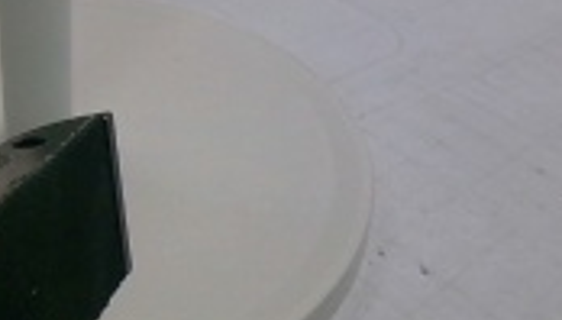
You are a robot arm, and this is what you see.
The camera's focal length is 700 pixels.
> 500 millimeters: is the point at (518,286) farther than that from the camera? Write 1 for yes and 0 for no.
0
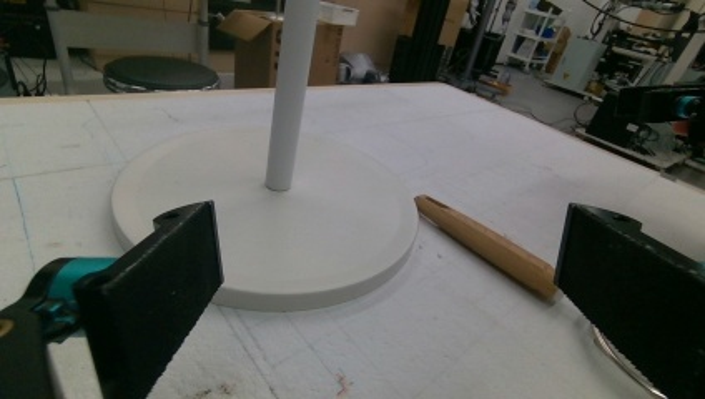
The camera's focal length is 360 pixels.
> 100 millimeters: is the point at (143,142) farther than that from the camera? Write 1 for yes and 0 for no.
1
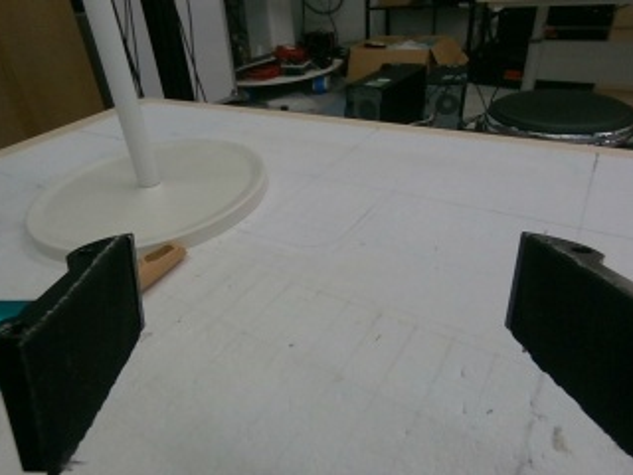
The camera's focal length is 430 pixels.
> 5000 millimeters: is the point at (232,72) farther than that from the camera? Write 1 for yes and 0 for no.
0
